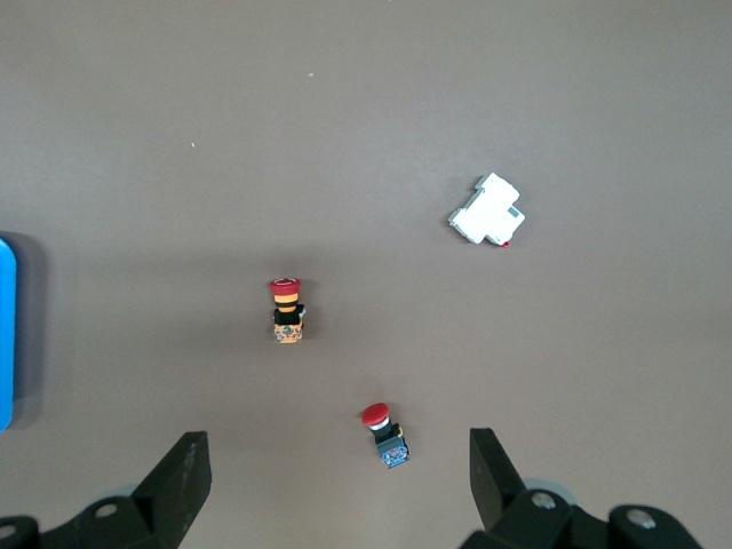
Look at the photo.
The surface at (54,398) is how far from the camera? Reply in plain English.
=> It's about 589 mm away.
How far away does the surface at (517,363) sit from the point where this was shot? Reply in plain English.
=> I'd say 589 mm.
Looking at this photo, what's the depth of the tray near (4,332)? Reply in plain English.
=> I'd estimate 538 mm.
